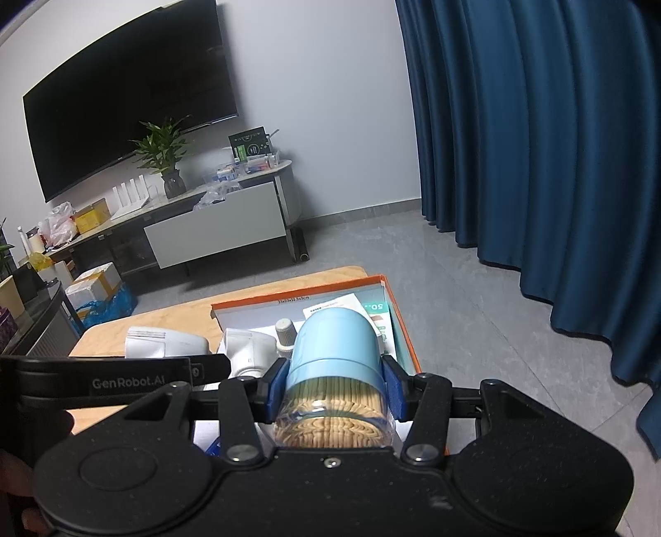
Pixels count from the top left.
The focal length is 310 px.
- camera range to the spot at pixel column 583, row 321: 0.66 meters.
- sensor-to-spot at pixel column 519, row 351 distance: 0.72 meters.
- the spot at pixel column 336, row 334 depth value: 0.13 meters.
